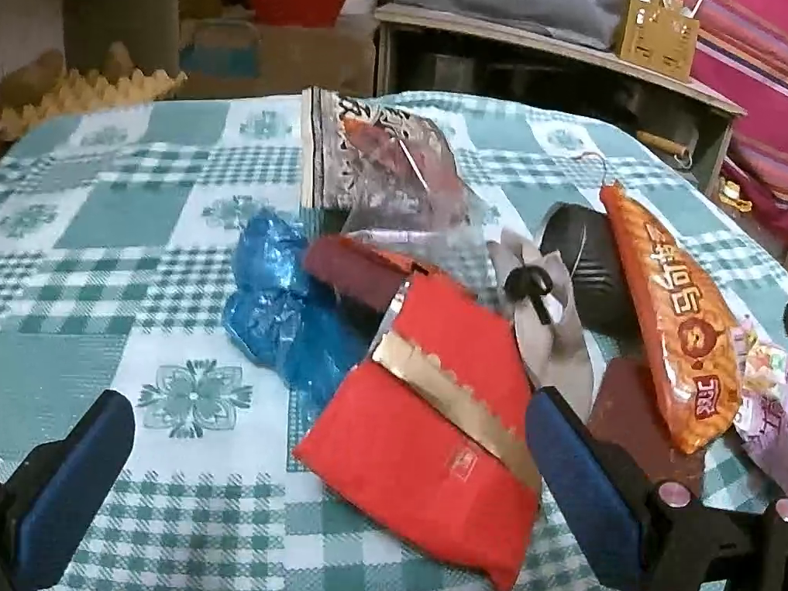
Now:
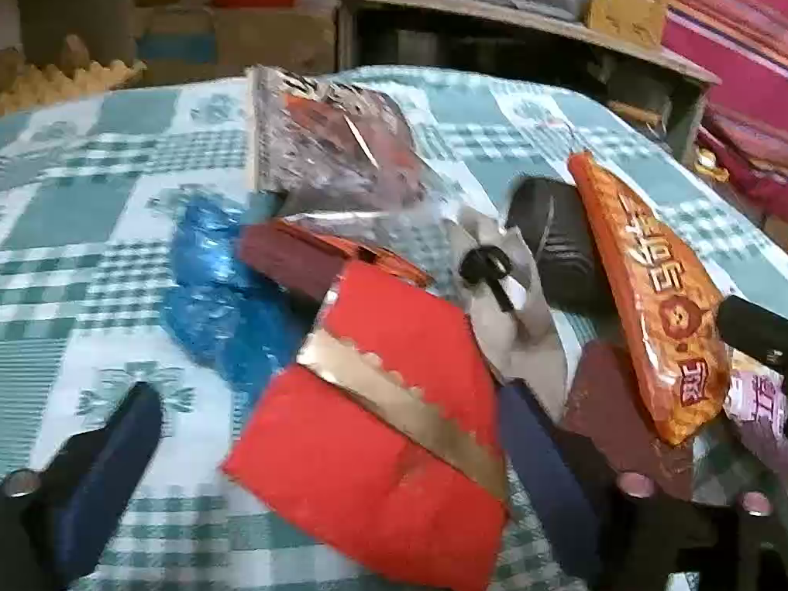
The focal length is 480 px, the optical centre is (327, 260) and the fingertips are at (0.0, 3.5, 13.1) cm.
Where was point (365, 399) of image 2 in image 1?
[427, 394]
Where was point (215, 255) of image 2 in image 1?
[280, 264]
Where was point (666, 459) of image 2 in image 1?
[680, 467]
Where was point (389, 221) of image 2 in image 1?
[438, 241]
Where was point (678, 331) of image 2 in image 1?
[694, 350]
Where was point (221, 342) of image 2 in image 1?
[284, 344]
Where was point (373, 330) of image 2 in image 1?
[434, 334]
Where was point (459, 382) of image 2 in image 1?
[504, 384]
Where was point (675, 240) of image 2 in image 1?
[695, 268]
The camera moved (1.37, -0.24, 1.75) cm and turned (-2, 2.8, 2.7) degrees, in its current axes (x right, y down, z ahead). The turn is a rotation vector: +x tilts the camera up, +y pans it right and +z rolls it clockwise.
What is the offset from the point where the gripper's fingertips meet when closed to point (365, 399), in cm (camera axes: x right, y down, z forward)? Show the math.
In image 1: (427, 394)
Lens distortion: too large to triangulate
Depth by eye ≈ 11.3 cm
Right of the camera = (x - centre x) · depth / focal length = (365 - 327) · 11.3 / 480 = 0.9 cm
Down from the camera = (y - centre y) · depth / focal length = (399 - 260) · 11.3 / 480 = 3.3 cm
Offset = (right, down, depth) - fingertips = (0.9, 3.3, 11.3) - (0.0, 3.5, 13.1) = (0.9, -0.2, -1.8) cm
Is that point where the fingertips would close? yes
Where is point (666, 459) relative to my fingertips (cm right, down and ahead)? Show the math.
In image 1: (680, 467)
Lens distortion: too large to triangulate
Depth by eye ≈ 13.9 cm
Right of the camera ≈ 13.2 cm
Down from the camera ≈ 7.7 cm
Offset = (right, down, depth) - fingertips = (13.2, 7.7, 13.9) - (0.0, 3.5, 13.1) = (13.2, 4.2, 0.8) cm
Is that point where the fingertips would close? no
